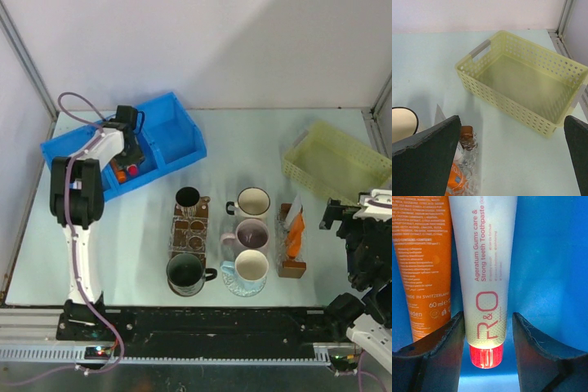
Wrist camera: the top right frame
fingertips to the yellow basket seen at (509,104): 0.242 metres
